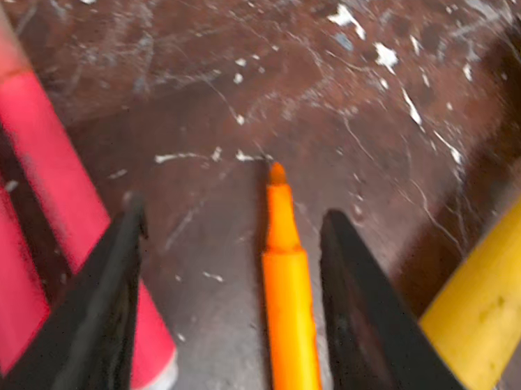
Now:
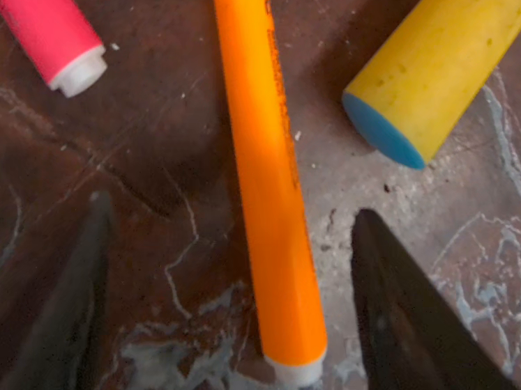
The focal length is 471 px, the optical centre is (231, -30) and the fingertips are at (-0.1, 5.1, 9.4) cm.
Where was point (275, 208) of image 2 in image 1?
out of view
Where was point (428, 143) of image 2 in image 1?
out of view
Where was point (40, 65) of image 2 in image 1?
[129, 375]
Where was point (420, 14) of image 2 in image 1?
[435, 325]
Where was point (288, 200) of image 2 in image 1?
out of view
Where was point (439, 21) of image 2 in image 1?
[452, 341]
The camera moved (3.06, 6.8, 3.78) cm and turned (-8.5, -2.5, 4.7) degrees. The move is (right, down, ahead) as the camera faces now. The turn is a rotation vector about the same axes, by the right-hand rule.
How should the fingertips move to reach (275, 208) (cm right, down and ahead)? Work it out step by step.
Same point in image 1: out of view, so can't triangulate
Depth: about 11.4 cm
Right of the camera: about 1.1 cm
Down from the camera: about 5.4 cm
From the fingertips = (right, down, depth) - fingertips = (1.1, 5.4, 11.4) - (-0.1, 5.1, 9.4) = (1.2, 0.3, 2.0) cm
Would closing now pinch that exact spot? no
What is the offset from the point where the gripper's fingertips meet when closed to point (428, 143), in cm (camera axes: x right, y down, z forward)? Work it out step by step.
Same point in image 1: out of view, so can't triangulate
Depth: about 11.3 cm
Right of the camera: about 4.7 cm
Down from the camera: about 3.9 cm
From the fingertips = (right, down, depth) - fingertips = (4.7, 3.9, 11.3) - (-0.1, 5.1, 9.4) = (4.8, -1.2, 1.9) cm
Would closing now pinch that exact spot? no
